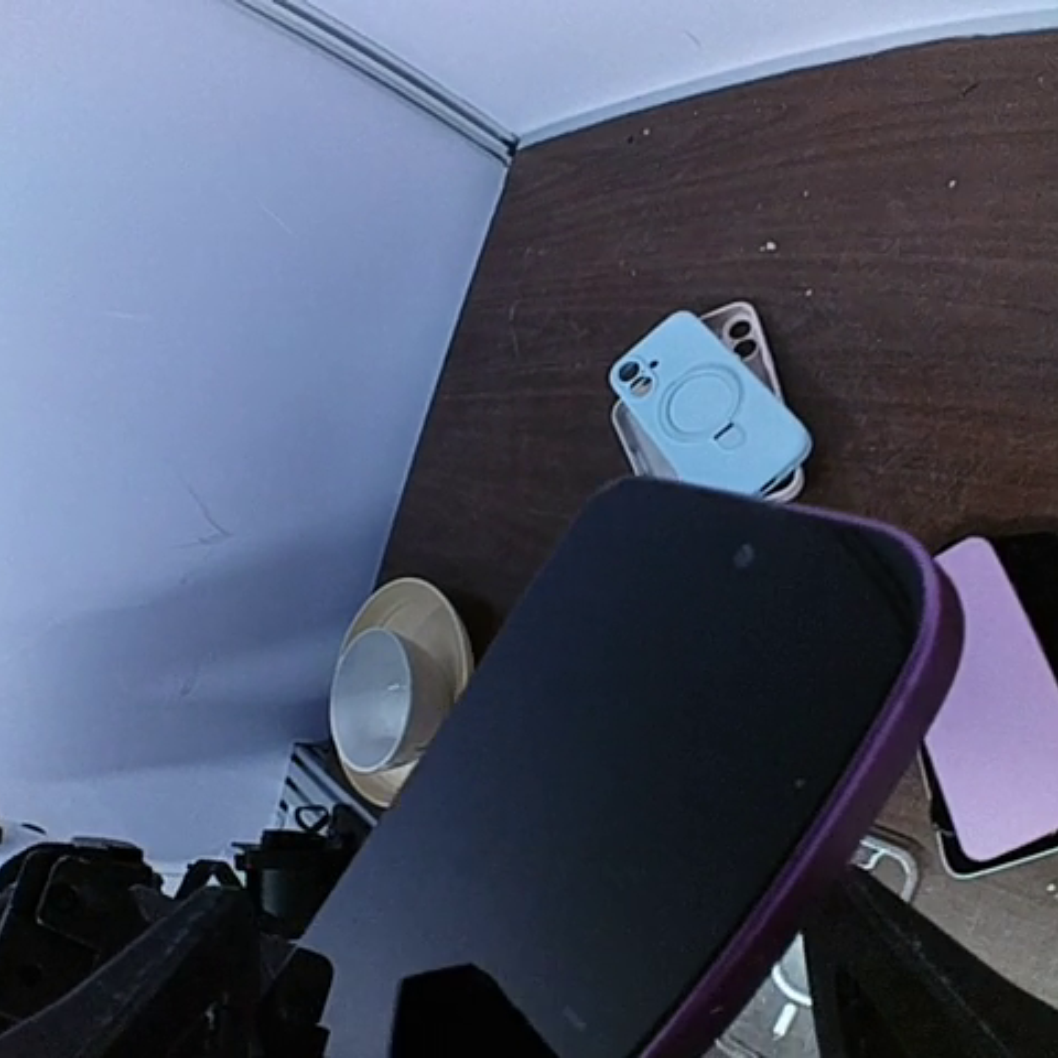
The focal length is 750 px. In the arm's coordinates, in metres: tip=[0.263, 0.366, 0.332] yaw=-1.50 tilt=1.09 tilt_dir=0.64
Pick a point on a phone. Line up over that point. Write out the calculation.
Phone: pixel (1008, 772)
Where the gripper would land: (993, 823)
Offset right in the picture ≈ 0.010 m
Offset up in the picture ≈ 0.021 m
Picture right, in the arm's axes = (cos(yaw), sin(yaw)) = (cos(-1.50), sin(-1.50)) = (0.071, -0.997)
Picture up, in the arm's axes = (-sin(yaw), cos(yaw)) = (0.997, 0.071)
Move = offset right × picture right + offset up × picture up = 0.010 × (0.071, -0.997) + 0.021 × (0.997, 0.071) = (0.022, -0.008) m
New position = tip + move = (0.263, 0.366) + (0.022, -0.008) = (0.285, 0.358) m
Length of the move = √(0.022² + (-0.008)²) = 0.023 m
Lined up before the move (within 0.02 m)? 0.023 ≥ 0.02, so no
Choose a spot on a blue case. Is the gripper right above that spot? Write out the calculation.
Blue case: pixel (724, 430)
Where the gripper would land: (993, 823)
Offset right in the picture ≈ -0.108 m
Offset up in the picture ≈ 0.240 m
Picture right, in the arm's axes = (cos(yaw), sin(yaw)) = (cos(-1.50), sin(-1.50)) = (0.071, -0.997)
Picture up, in the arm's axes = (-sin(yaw), cos(yaw)) = (0.997, 0.071)
Move = offset right × picture right + offset up × picture up = -0.108 × (0.071, -0.997) + 0.240 × (0.997, 0.071) = (0.232, 0.125) m
New position = tip + move = (0.263, 0.366) + (0.232, 0.125) = (0.495, 0.491) m
Length of the move = √(0.232² + 0.125²) = 0.264 m
Lined up (within 0.02 m)? 0.264 ≥ 0.02, so no
